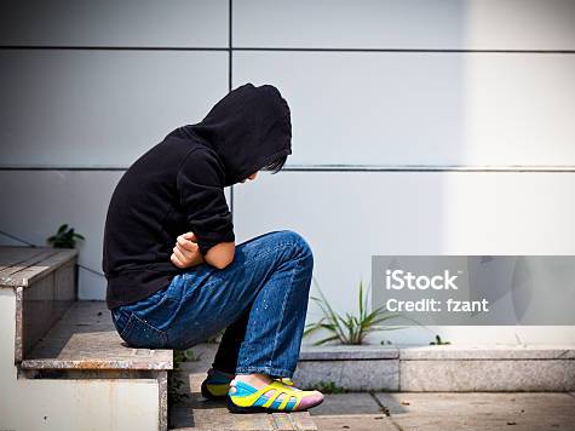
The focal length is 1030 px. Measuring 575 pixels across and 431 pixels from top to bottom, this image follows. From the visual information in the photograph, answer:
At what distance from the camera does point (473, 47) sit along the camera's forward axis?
6186 millimetres

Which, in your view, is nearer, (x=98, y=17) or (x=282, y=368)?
(x=282, y=368)

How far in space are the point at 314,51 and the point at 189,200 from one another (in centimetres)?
260

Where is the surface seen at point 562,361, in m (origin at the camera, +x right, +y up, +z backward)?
(1.59, -0.84, -5.94)

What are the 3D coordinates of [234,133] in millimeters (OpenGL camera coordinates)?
(-200, 308, -3877)

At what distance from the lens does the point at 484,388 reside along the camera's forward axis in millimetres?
5879

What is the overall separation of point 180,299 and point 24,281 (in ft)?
2.02

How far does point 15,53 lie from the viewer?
603 centimetres

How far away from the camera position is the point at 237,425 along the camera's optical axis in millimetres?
3865

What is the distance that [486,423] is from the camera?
16.8 ft

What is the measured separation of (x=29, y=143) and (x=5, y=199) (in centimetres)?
35

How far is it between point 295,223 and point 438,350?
1.11 metres

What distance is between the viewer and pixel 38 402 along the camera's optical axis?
12.8 feet

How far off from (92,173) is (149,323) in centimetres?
224

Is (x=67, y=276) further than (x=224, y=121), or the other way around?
(x=67, y=276)

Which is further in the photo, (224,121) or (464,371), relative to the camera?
(464,371)

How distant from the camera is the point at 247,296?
13.1 ft

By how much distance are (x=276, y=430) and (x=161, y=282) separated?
27.5 inches

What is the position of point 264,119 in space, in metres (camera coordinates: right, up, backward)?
(-0.09, 0.36, -3.88)

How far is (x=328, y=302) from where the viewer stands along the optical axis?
611cm

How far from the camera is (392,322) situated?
614 cm
